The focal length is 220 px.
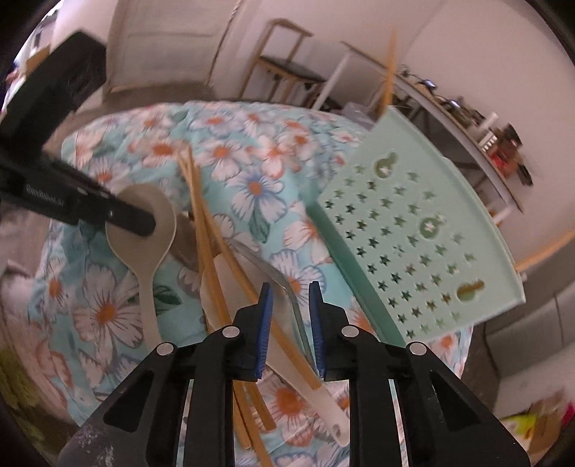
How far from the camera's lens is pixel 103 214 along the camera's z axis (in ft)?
0.351

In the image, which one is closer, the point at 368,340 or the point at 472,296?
the point at 368,340

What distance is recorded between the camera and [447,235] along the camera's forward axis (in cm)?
13.0

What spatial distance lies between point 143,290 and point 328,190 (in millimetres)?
180

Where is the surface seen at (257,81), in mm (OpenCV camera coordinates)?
(-264, -1127, 1311)

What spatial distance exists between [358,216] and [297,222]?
57mm

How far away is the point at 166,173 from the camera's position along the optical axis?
0.585 feet

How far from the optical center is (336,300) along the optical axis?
0.181 m

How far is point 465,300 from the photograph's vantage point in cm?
12.4

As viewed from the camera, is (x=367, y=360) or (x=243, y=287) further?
(x=243, y=287)

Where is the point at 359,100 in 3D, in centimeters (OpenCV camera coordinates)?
(68.5, -142.0, 193.1)

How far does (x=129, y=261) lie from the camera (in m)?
0.124

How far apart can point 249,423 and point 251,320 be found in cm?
8.8

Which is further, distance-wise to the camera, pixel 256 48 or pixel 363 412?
pixel 256 48

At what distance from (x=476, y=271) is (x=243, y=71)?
64.63 inches

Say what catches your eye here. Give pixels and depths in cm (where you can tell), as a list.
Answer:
- cluttered shelf [467,107]
- wooden chair [284,60]: 114.2 cm
- mint green perforated utensil basket [413,229]: 15.1 cm
- metal spoon [272,273]: 16.4 cm

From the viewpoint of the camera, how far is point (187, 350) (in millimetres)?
68

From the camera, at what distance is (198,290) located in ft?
0.462
